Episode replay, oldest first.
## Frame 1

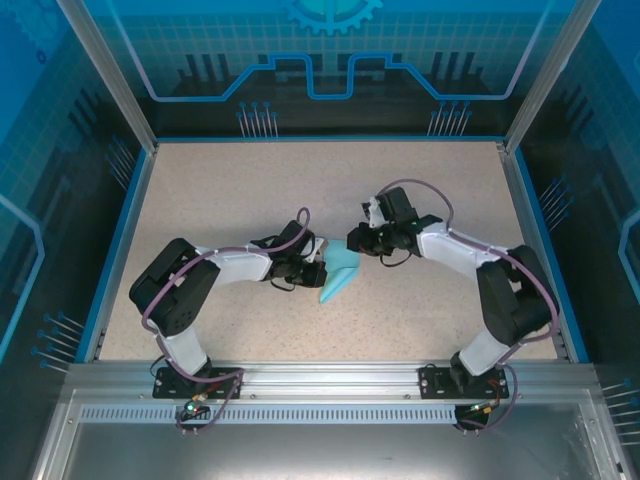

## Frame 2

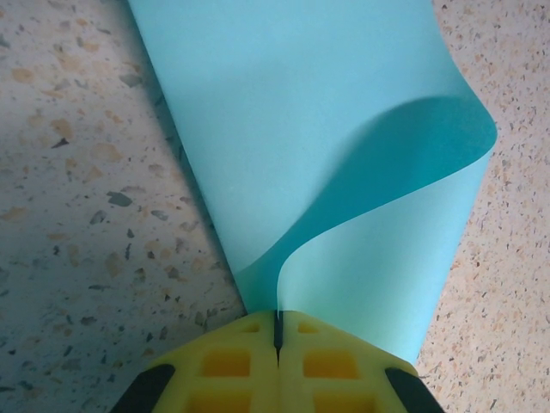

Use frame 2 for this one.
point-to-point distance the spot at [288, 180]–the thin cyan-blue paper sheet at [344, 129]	2.4 cm.
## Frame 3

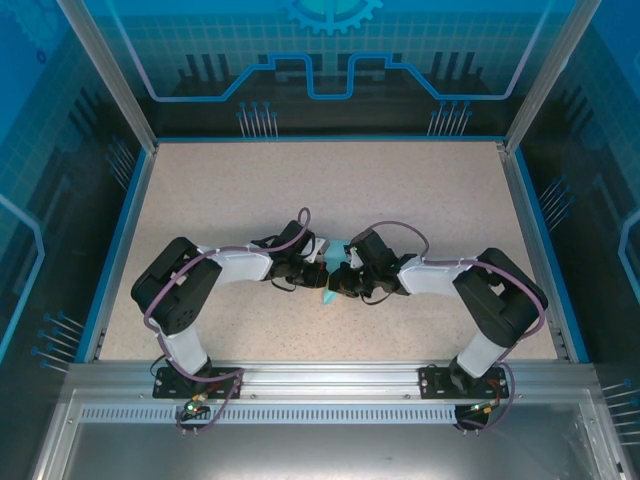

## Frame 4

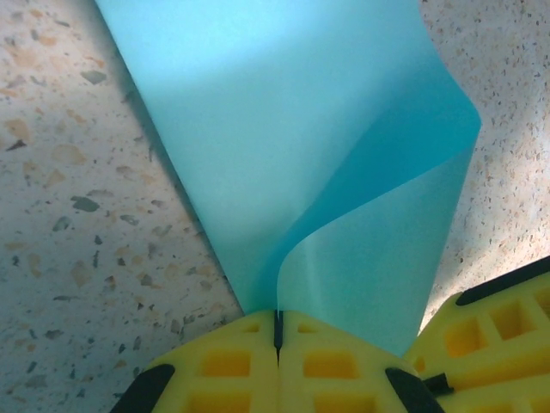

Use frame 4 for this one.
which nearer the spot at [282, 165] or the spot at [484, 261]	The spot at [282, 165].
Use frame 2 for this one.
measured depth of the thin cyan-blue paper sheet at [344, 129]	9.9 cm.
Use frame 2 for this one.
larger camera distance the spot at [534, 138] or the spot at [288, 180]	The spot at [534, 138].
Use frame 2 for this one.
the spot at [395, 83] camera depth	10.7 cm.
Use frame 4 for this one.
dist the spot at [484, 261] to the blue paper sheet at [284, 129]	11.6 cm.
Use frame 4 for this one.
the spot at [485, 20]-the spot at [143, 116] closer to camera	The spot at [143, 116].
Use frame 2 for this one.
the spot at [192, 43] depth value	7.6 cm.
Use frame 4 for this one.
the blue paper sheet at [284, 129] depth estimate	9.1 cm.
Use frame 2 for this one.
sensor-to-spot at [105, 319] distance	7.5 cm.
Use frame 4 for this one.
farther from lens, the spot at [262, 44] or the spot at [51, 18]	The spot at [262, 44].
